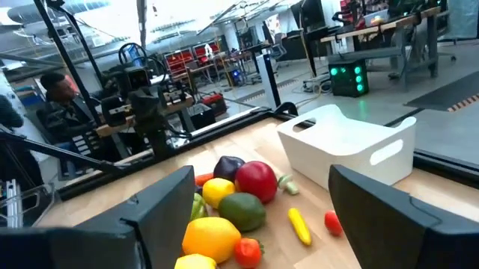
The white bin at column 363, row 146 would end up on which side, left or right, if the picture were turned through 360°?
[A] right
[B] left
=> [A]
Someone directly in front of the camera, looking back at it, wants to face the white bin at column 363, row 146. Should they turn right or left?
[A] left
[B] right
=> [A]
